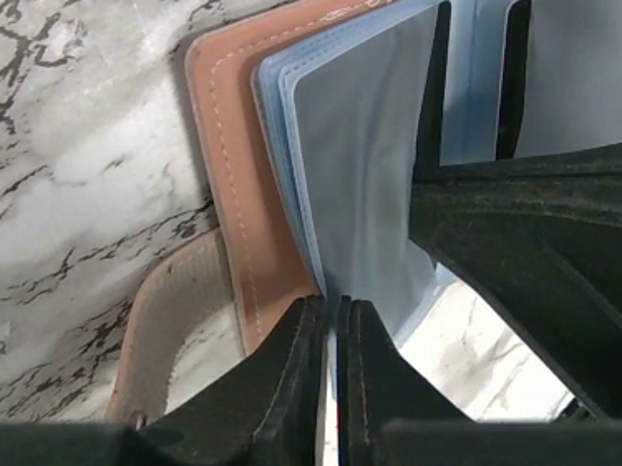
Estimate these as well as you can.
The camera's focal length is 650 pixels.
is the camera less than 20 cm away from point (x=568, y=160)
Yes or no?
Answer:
Yes
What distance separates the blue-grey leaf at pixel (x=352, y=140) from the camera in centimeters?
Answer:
14.2 cm
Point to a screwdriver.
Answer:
Not in frame
